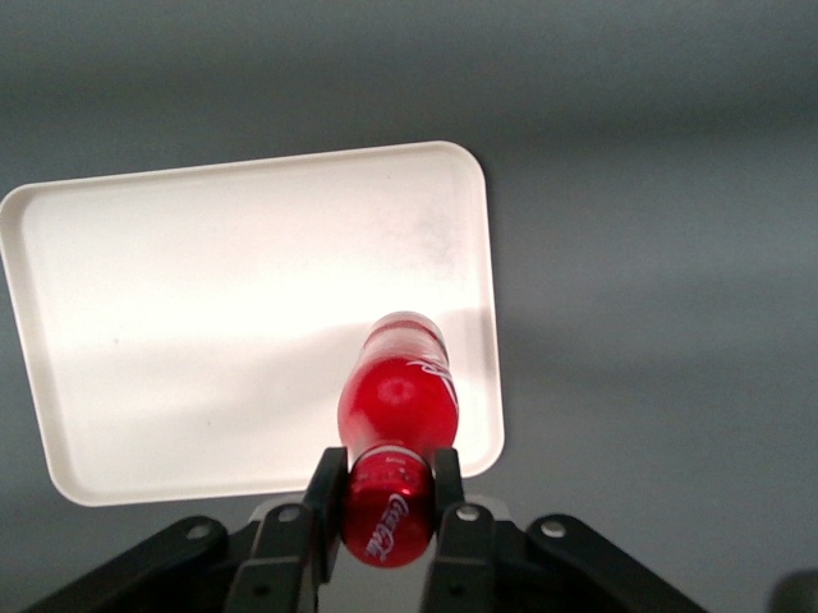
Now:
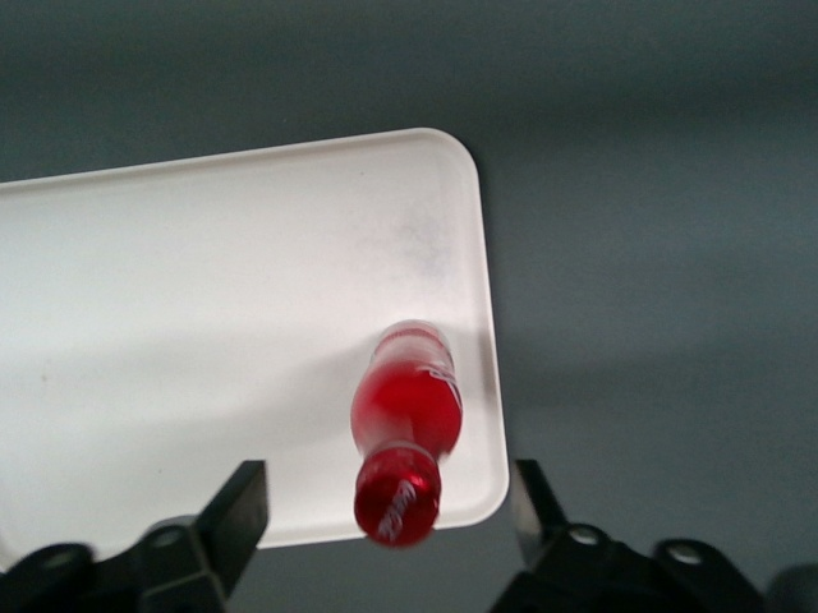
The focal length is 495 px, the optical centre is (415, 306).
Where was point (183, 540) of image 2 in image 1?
on the gripper
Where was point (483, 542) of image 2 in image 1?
[481, 497]
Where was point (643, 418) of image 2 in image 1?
[622, 393]
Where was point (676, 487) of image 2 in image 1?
[650, 454]
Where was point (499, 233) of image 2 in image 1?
[502, 230]
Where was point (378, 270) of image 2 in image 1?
[399, 258]
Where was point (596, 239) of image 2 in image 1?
[584, 237]
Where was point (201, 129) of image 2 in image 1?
[254, 136]
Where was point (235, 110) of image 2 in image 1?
[284, 121]
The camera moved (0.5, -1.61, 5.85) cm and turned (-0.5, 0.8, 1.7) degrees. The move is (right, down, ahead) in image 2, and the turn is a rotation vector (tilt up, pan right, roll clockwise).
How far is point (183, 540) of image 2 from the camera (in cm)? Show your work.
In image 1: it moves with the camera, so can't triangulate
Depth ≈ 10.0 cm
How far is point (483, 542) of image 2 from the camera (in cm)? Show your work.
In image 1: (481, 497)
Lens distortion: small
Corrected for the turn = (481, 497) rotated by (0.5, -0.8, -1.7) degrees = (479, 490)
Parallax in y = 490 - 542 = -52 px
Pixels from centre = 490 - 306 = 184 px
Depth = (focal length × move down - pixels from centre × move ahead) / parallax = (495 × (-1.61) - 184 × 5.85) / (-52) = (-796.95 - 1076.4) / (-52) = -1873.35 / (-52) = 36.0 cm
